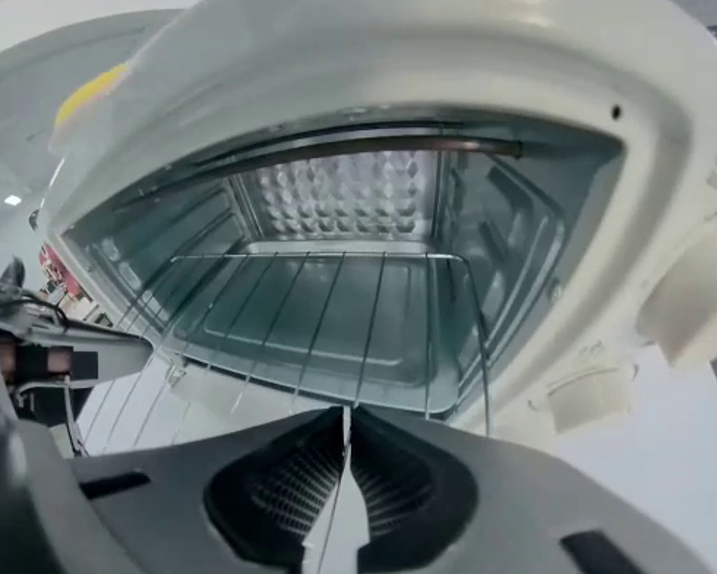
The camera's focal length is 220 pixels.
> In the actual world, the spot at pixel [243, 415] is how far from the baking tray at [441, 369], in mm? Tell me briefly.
207 millimeters
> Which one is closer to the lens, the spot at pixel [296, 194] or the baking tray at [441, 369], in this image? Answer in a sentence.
The baking tray at [441, 369] is closest.
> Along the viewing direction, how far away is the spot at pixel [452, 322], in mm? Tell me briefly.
185 millimeters, roughly.
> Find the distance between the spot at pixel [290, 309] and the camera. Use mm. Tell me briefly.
Close to 240 millimeters.
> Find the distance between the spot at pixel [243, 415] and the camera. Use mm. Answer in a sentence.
I'd say 198 millimeters.
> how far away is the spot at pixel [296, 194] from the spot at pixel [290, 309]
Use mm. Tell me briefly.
178 millimeters or so.
